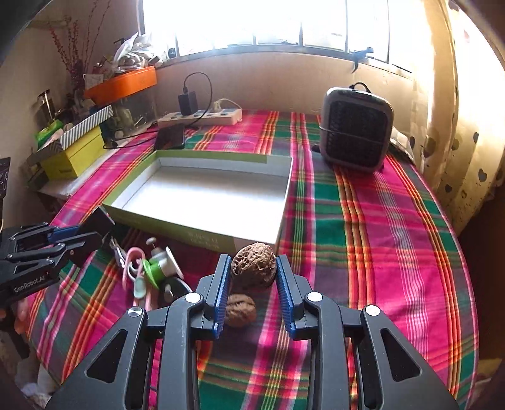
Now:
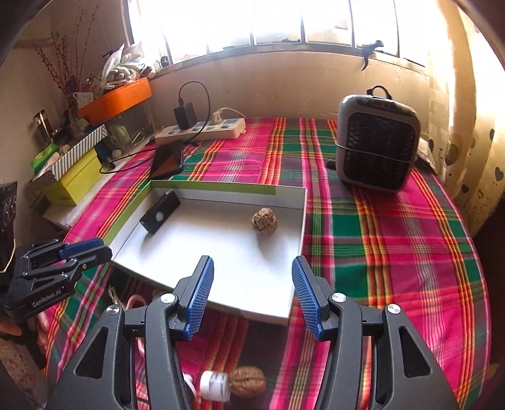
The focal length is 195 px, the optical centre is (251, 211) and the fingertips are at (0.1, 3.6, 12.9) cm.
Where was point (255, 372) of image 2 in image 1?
[246, 297]
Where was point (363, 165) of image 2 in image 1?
[343, 145]
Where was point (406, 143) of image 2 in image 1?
[380, 127]
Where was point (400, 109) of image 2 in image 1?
[375, 100]
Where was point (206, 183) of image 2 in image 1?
[206, 152]
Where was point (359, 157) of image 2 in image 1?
[339, 138]
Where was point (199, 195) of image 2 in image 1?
[199, 163]
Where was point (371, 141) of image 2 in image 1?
[349, 125]
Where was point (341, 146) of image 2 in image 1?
[323, 129]
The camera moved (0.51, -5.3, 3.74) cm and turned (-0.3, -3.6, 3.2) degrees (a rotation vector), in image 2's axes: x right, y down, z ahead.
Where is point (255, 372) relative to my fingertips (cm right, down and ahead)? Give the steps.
In image 1: (246, 297)
Lens distortion: too large to triangulate
Depth by eye: about 11.0 cm
Right of the camera: about 0.4 cm
Down from the camera: about 12.2 cm
Offset = (right, down, depth) - fingertips = (0.4, 12.2, 11.0) - (0.1, 3.6, 12.9) = (0.3, 8.6, -1.9) cm
Between the fingers? no
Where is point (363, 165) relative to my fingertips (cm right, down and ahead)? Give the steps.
In image 1: (343, 145)
Lens distortion: too large to triangulate
Depth by eye: about 22.4 cm
Right of the camera: about 15.1 cm
Down from the camera: about -6.2 cm
Offset = (right, down, depth) - fingertips = (15.1, -6.2, 22.4) - (0.1, 3.6, 12.9) = (15.0, -9.8, 9.5) cm
Between the fingers? no
